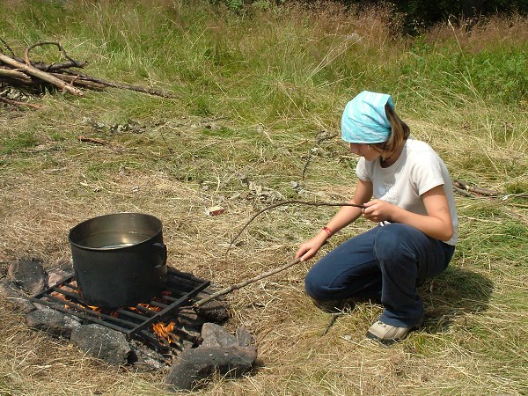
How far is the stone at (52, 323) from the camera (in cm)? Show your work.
Opposite edges: (26, 314), (72, 331)
Actual size ≈ 21.9 cm
Size in pixels = √((72 - 26)² + (331 - 314)²) = 49 px
Focal length ≈ 660 px
Depth = focal length · actual size / size in pixels = 660 · 21.9 / 49 = 295.0 cm
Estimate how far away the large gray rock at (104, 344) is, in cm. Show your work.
Opposite edges: (71, 332), (129, 353)
Actual size ≈ 26.3 cm
Size in pixels = √((129 - 71)² + (353 - 332)²) = 62 px
Depth = focal length · actual size / size in pixels = 660 · 26.3 / 62 = 280.0 cm
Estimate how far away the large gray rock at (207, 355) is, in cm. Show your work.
Opposite edges: (165, 380), (256, 355)
Actual size ≈ 38.3 cm
Size in pixels = √((256 - 165)² + (380 - 355)²) = 94 px
Depth = focal length · actual size / size in pixels = 660 · 38.3 / 94 = 268.9 cm
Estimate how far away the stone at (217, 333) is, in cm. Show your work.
Opposite edges: (200, 345), (238, 345)
Actual size ≈ 17.3 cm
Size in pixels = 238 - 200 = 38 px
Depth = focal length · actual size / size in pixels = 660 · 17.3 / 38 = 300.5 cm
